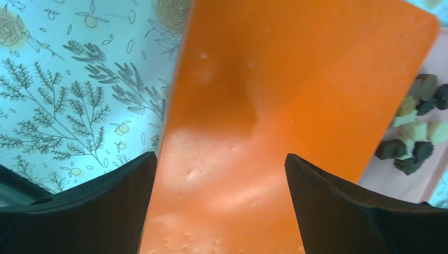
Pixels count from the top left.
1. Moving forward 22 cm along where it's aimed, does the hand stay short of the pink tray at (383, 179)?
no
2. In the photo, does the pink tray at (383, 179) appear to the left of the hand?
no
